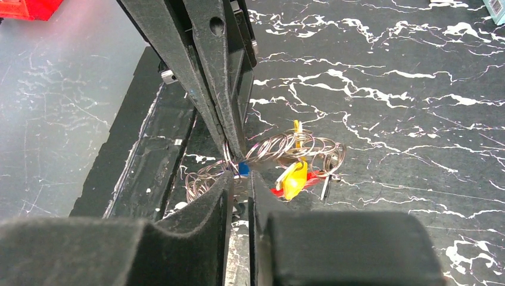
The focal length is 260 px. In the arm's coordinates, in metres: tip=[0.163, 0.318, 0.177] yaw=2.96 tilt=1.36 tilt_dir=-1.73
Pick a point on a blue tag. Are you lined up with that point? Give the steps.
Blue tag: pixel (242, 166)
Going straight down, the gripper lands at: (263, 227)
Gap right in the picture: about 0.000 m
Gap up in the picture: about 0.013 m
Picture right, in the arm's axes = (cos(yaw), sin(yaw)) = (cos(2.96), sin(2.96)) = (-0.984, 0.181)
Picture up, in the arm's axes = (-sin(yaw), cos(yaw)) = (-0.181, -0.984)
Move = gap right * picture right + gap up * picture up = 0.000 * (-0.984, 0.181) + 0.013 * (-0.181, -0.984) = (-0.002, -0.013) m
Goal = tip + move = (0.163, 0.318) + (-0.002, -0.013) = (0.161, 0.305) m
Length of the move = sqrt((-0.002)^2 + (-0.013)^2) = 0.013 m
Lined up (within 0.02 m)? 0.013 < 0.02, so yes
